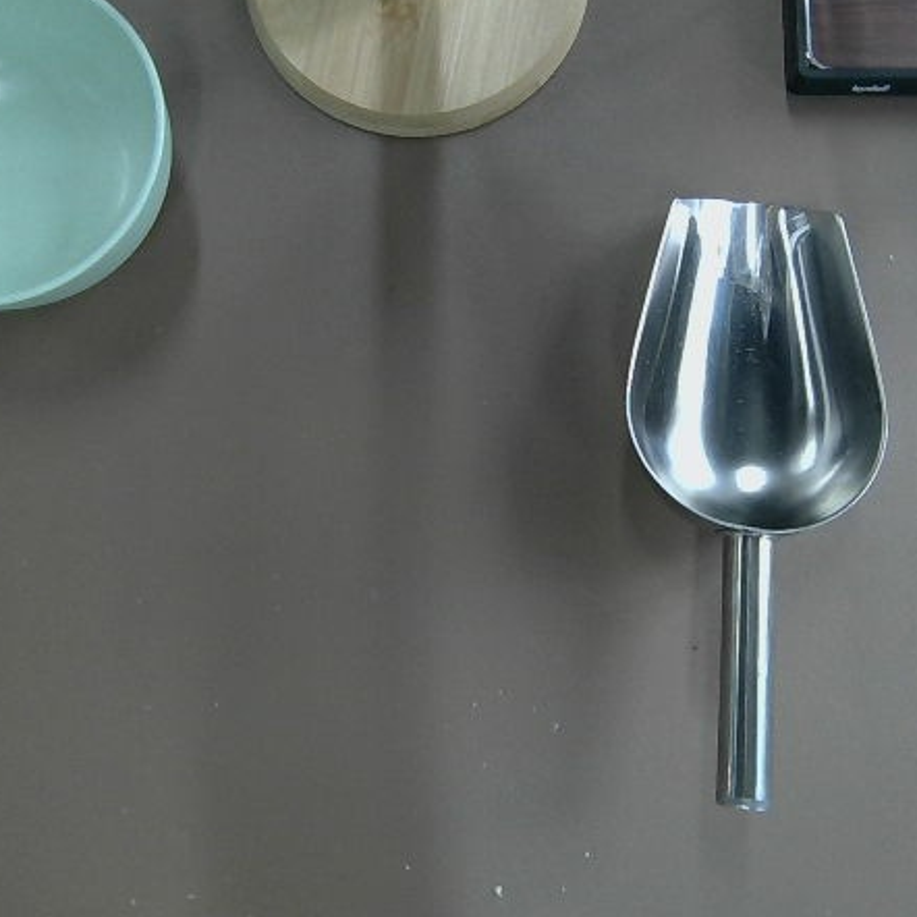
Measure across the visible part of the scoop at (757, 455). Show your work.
Actual size ≈ 23.6 cm
Opposite edges: (757, 204), (757, 810)
Size in the image = 810 - 204 = 606 px
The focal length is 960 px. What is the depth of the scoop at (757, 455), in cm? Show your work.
Distance from the camera = focal length × actual size / size in the image = 960 × 23.6 / 606 = 37.4 cm
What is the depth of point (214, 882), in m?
0.374
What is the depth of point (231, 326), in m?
0.404
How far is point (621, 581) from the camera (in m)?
0.390
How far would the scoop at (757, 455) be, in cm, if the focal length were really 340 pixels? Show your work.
Distance from the camera = focal length × actual size / size in the image = 340 × 23.6 / 606 = 13.2 cm
